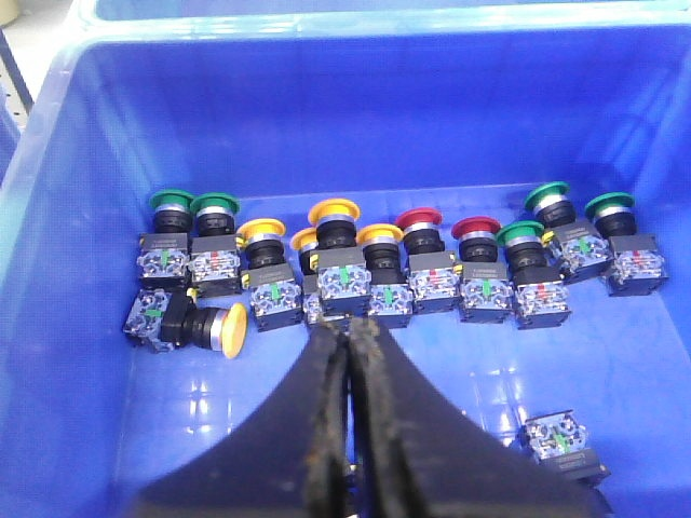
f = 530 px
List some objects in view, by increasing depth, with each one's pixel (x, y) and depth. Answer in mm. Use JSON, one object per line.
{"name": "blue plastic bin", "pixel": [9, 131], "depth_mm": 340}
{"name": "blue plastic bin", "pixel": [464, 120], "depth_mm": 404}

